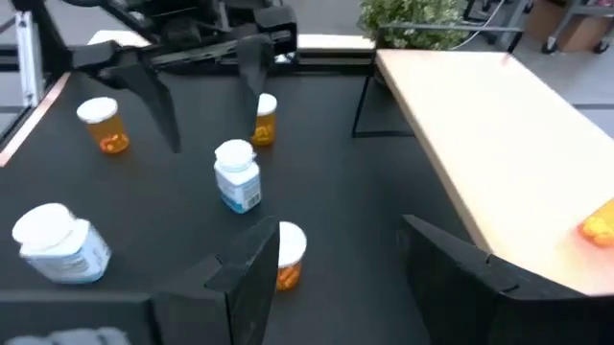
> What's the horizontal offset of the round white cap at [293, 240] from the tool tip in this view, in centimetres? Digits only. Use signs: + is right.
-2.5
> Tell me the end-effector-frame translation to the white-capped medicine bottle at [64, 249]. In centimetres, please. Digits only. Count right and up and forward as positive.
[-23.3, -10.7, 14.1]
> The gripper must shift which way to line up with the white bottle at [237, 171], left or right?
left
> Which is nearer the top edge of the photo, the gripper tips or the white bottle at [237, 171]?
the white bottle at [237, 171]
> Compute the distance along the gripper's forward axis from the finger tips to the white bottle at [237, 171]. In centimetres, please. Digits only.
23.3
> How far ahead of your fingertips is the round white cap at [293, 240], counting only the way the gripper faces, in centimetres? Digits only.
15.8
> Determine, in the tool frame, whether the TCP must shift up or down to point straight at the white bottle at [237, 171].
down
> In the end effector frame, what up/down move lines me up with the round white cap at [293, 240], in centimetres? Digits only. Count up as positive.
-10.7
